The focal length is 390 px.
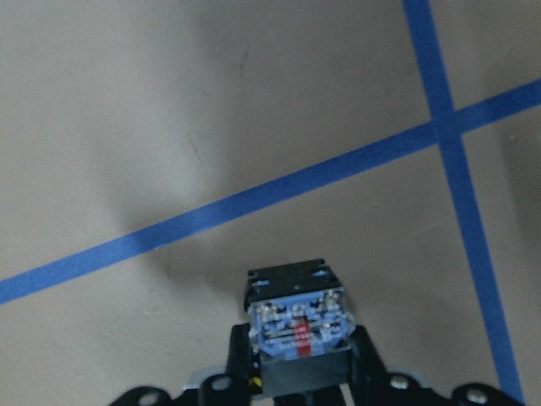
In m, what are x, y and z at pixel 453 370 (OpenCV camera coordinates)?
(0.086, 0.081, 0.187)

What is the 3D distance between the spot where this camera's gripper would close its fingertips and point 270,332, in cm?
2.6

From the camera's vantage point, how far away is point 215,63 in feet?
0.50

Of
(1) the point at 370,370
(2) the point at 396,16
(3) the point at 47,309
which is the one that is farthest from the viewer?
(3) the point at 47,309

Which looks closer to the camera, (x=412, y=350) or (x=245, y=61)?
(x=245, y=61)

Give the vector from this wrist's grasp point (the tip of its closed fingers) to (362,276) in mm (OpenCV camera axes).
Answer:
(27, -26, 14)

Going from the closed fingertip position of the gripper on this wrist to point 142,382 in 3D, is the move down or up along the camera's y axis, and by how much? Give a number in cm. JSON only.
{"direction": "down", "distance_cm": 2.6}

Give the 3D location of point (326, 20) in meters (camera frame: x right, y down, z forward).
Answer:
(0.020, -0.070, 0.150)

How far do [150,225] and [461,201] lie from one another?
13.4cm

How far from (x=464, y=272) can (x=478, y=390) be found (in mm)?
79

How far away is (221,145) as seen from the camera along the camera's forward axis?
0.16 metres

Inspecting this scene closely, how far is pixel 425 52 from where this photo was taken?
0.15 metres

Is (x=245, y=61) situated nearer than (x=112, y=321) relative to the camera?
Yes

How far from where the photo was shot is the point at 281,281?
15.7cm

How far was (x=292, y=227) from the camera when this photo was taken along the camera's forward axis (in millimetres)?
168

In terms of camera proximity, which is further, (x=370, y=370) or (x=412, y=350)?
(x=412, y=350)

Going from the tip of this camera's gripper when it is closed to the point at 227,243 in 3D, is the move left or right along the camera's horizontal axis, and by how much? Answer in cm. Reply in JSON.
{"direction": "left", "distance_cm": 3.2}

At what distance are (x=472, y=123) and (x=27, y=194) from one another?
0.610ft

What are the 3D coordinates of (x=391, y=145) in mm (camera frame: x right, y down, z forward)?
(49, -24, 162)

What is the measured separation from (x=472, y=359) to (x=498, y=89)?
124mm

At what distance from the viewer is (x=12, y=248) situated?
166 mm

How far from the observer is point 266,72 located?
15.4 centimetres

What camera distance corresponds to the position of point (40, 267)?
0.17 m

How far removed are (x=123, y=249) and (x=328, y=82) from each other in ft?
0.36

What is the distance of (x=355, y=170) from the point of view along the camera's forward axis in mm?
163

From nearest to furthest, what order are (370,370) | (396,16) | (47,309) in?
(370,370) → (396,16) → (47,309)

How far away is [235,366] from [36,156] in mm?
115
